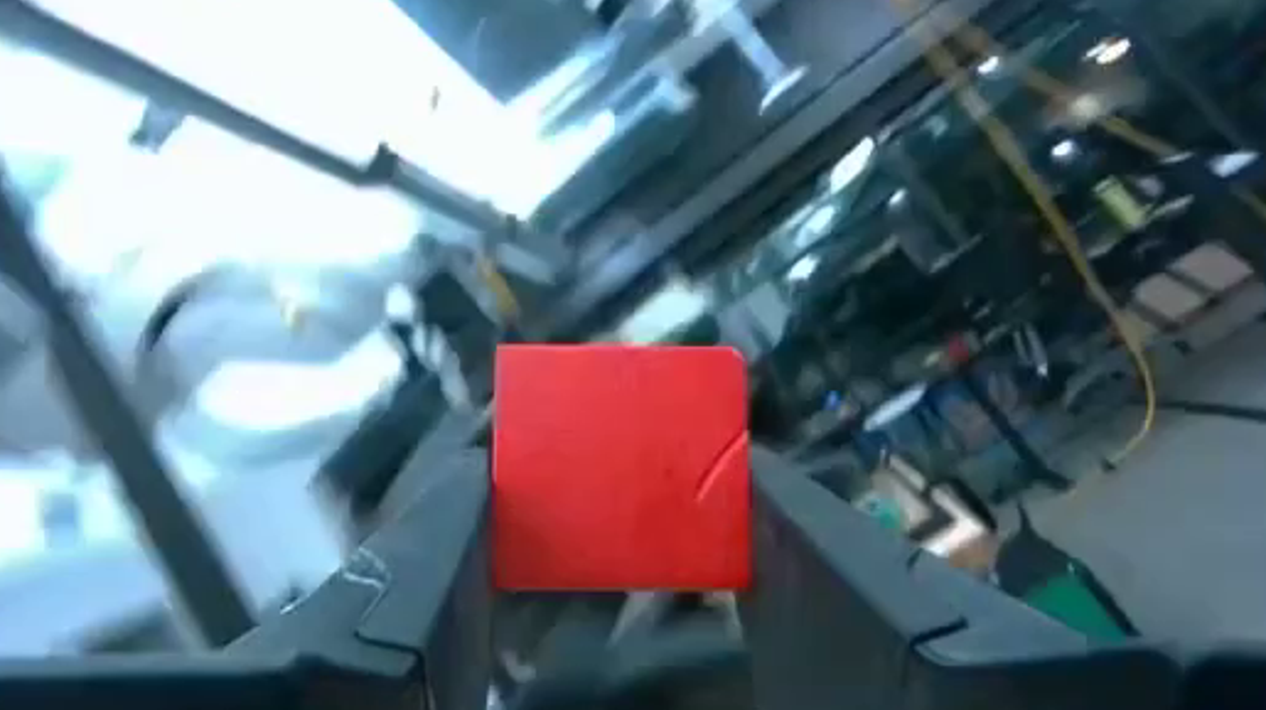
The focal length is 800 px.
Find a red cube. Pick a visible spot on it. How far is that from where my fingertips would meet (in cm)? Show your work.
Where the fingertips would meet: pixel (629, 493), depth ≈ 10.9 cm
Red cube: pixel (620, 465), depth ≈ 9.4 cm
Forward = object depth - fingertip depth = 9.4 - 10.9 = -1.5 cm
Right of the fingertips ≈ -0.2 cm
Down from the fingertips ≈ -0.6 cm
Total distance = √(forward² + right² + down²) = √((-1.5)² + (-0.2)² + (-0.6)²) = 1.6 cm
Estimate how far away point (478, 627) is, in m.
0.080
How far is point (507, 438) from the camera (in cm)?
9.5
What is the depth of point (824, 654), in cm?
7.5
